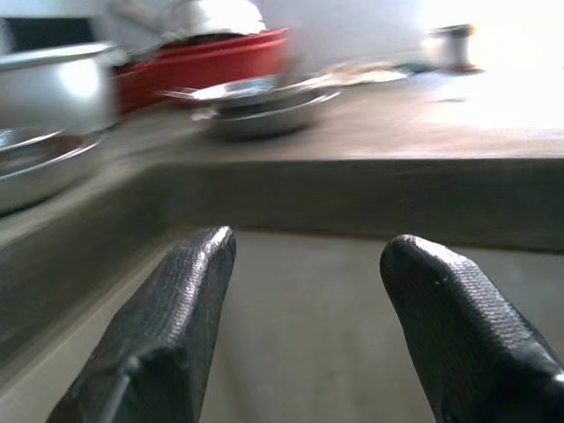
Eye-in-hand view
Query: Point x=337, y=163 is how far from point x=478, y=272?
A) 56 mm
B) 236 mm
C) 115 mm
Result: B) 236 mm
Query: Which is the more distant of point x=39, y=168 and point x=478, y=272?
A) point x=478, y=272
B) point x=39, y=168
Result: B) point x=39, y=168
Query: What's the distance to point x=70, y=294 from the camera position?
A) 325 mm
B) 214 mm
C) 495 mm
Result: A) 325 mm
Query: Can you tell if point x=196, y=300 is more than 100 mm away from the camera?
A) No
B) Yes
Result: A) No
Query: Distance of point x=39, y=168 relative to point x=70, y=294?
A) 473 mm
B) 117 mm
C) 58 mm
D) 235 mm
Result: B) 117 mm
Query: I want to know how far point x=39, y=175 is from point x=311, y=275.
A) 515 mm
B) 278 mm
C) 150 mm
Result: B) 278 mm
